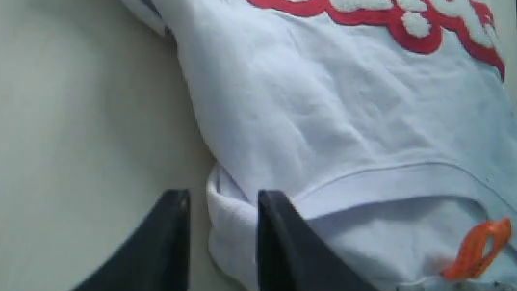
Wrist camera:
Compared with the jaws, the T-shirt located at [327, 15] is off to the right.
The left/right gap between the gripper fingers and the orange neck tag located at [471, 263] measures 11 centimetres to the right.
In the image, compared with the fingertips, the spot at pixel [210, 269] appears lower.
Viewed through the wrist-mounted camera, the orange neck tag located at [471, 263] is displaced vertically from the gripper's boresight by 8 centimetres down.
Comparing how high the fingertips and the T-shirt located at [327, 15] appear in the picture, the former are lower.
